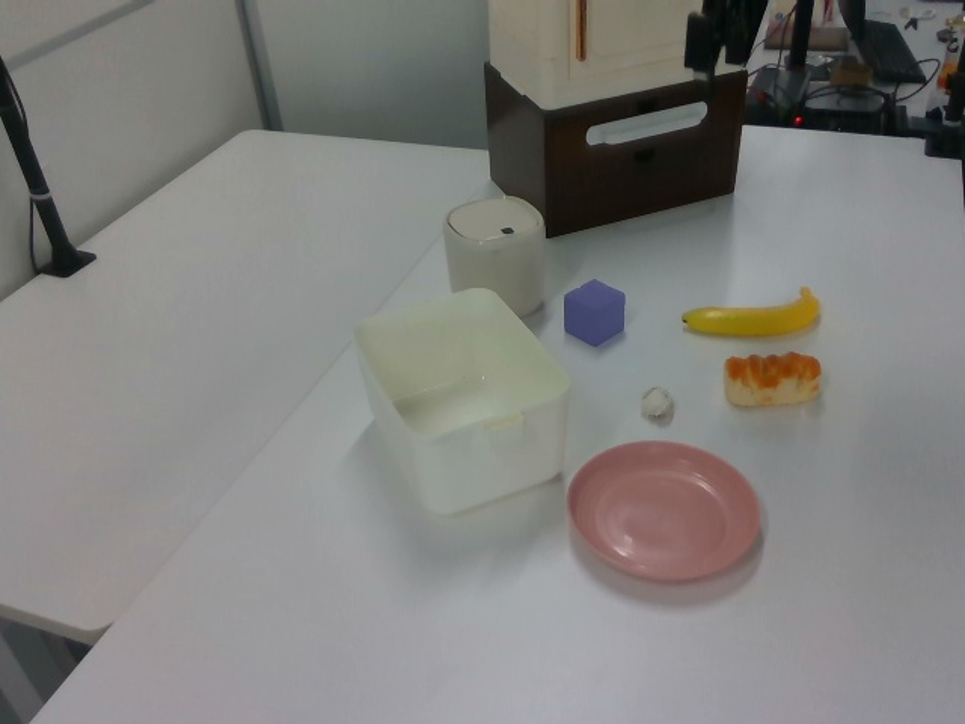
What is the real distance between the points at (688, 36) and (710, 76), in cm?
6.0
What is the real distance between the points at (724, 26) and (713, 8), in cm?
2.6
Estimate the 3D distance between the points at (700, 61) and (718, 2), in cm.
6.2
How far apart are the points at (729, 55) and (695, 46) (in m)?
0.131
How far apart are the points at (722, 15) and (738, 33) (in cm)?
8.9
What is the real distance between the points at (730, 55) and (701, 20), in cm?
14.2
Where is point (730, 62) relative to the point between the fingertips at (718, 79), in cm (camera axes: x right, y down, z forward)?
2.1, -2.8, 2.6
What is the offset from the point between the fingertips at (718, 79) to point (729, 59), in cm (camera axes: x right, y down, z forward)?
1.9, -3.1, 2.4
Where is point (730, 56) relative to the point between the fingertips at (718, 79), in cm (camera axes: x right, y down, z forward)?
2.0, -3.4, 2.1
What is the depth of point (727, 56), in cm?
111.3
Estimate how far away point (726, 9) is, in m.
1.012
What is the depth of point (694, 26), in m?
0.991
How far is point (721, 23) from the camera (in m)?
1.013
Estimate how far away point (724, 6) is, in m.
1.006
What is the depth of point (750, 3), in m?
1.074
